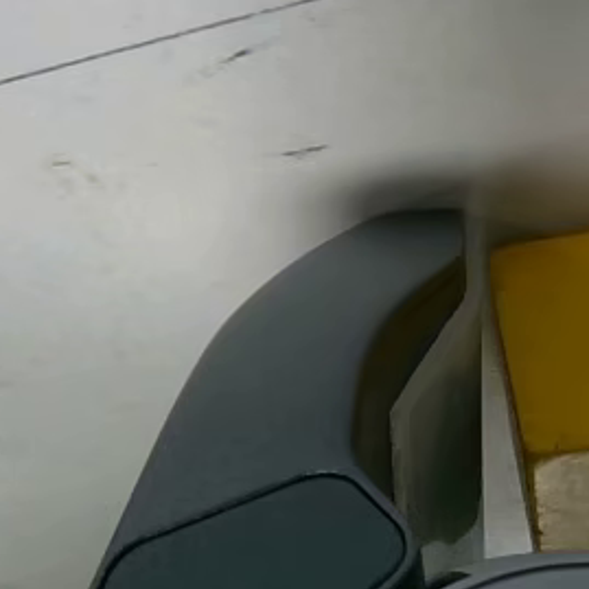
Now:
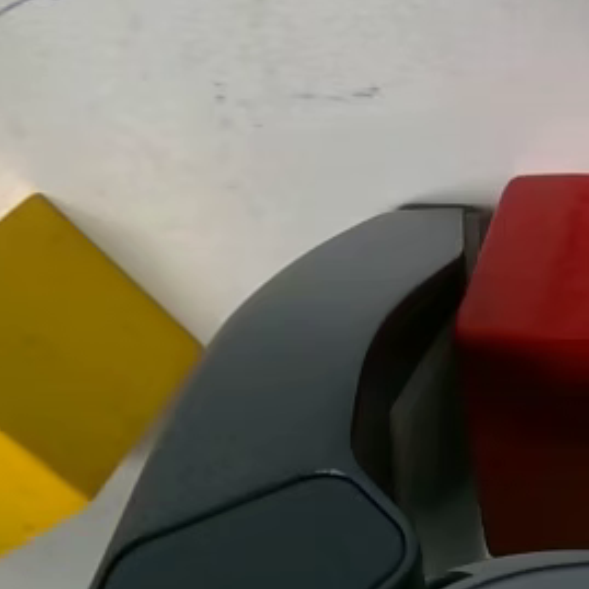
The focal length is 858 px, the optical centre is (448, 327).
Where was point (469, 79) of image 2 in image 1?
out of view
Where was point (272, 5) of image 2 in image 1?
out of view
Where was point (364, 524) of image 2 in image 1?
on the gripper
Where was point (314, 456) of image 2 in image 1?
on the gripper
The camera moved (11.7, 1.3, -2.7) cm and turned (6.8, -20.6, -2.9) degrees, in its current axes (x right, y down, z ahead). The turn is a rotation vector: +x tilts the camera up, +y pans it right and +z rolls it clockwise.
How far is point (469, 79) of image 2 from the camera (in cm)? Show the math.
In image 1: out of view, so can't triangulate
Depth by eye ≈ 11.8 cm
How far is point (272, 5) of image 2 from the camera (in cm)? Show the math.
In image 1: out of view, so can't triangulate
Depth by eye ≈ 11.8 cm
